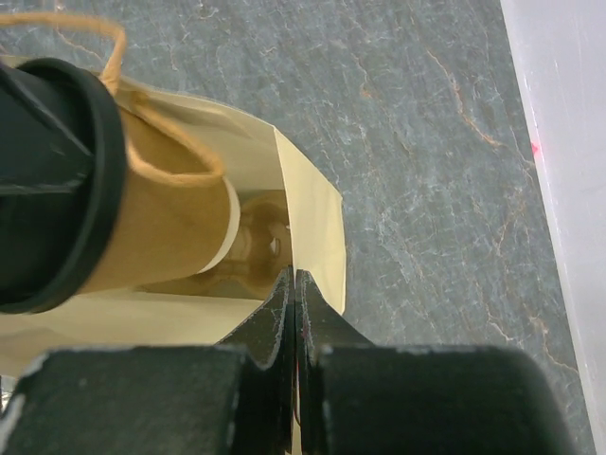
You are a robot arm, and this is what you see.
What is the Euclidean distance between pixel (576, 43) and pixel (358, 126), in m? Answer in a sentence.
The distance of pixel (576, 43) from pixel (358, 126) is about 0.321 m.
Depth order question: does pixel (59, 154) come after pixel (518, 410) going away from the camera? True or false?
true
Give an estimate of the distance between pixel (59, 154) and pixel (518, 410). Answer in m. Answer in a sentence.
distance from pixel (59, 154) to pixel (518, 410) is roughly 0.115 m
Tell me the distance from the camera to pixel (358, 126). Answer in m. Answer in a sentence.
The z-distance from the camera to pixel (358, 126) is 0.499 m.
